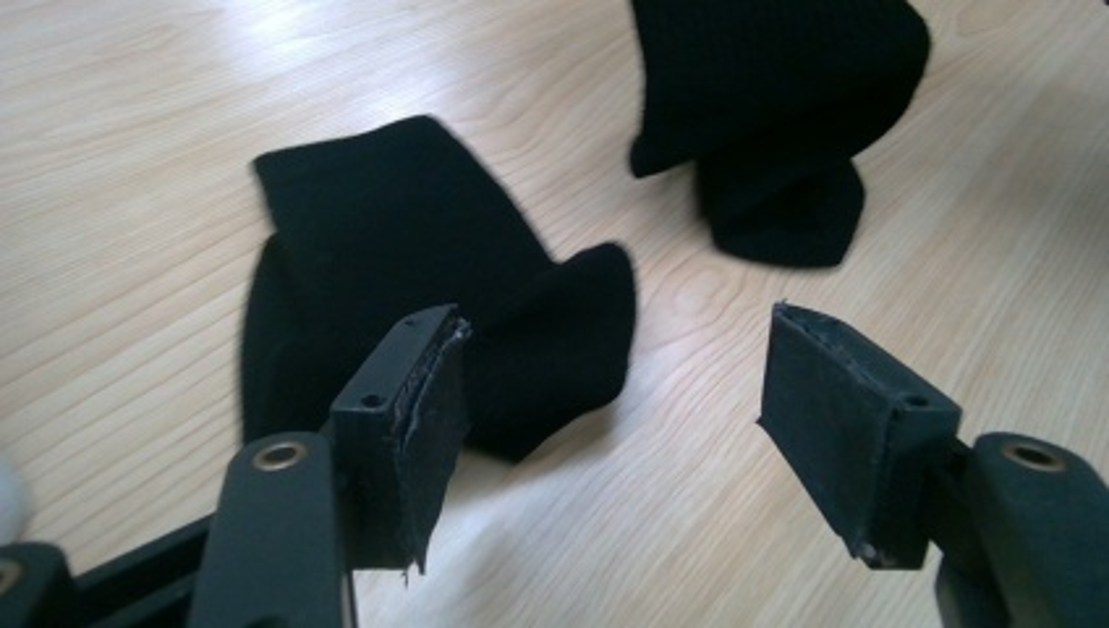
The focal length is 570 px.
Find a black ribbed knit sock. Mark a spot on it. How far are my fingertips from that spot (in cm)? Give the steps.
Where the fingertips would meet: pixel (603, 352), depth ≈ 11.4 cm
Black ribbed knit sock: pixel (783, 77), depth ≈ 16.4 cm
Ahead = object depth − fingertip depth = 16.4 − 11.4 = 5.0 cm
Right of the fingertips ≈ 5.7 cm
Down from the fingertips ≈ -7.6 cm
Distance = √(ahead² + right² + down²) = √(5.0² + 5.7² + (-7.6)²) = 10.7 cm
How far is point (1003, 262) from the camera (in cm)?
19.8
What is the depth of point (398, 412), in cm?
7.2
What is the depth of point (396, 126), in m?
0.215
